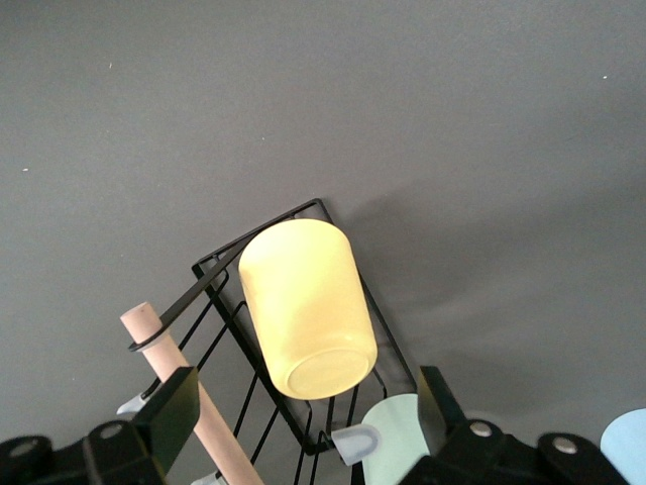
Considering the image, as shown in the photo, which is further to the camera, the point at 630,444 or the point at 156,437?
the point at 630,444

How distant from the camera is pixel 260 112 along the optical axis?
313 mm

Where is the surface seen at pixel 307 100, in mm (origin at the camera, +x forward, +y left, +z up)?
(307, 14, 113)

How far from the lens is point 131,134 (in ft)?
1.078

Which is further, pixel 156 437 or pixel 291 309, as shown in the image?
pixel 291 309

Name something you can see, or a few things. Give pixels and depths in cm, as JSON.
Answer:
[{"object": "yellow cup", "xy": [306, 306], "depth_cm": 19.6}]

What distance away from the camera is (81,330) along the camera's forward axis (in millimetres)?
391

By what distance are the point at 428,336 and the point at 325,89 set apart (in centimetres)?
23.1

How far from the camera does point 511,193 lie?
1.020ft

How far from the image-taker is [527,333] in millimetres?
344

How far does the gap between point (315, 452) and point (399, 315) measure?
169 millimetres

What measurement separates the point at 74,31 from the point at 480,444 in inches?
15.29

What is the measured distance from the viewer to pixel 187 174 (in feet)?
1.095

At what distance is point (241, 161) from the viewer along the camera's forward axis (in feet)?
1.070

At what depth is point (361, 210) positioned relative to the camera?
328 millimetres

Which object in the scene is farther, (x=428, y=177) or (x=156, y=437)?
(x=428, y=177)

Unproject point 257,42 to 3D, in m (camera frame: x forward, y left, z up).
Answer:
(0.298, 0.052, 0.154)

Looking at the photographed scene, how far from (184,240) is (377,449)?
9.42 inches
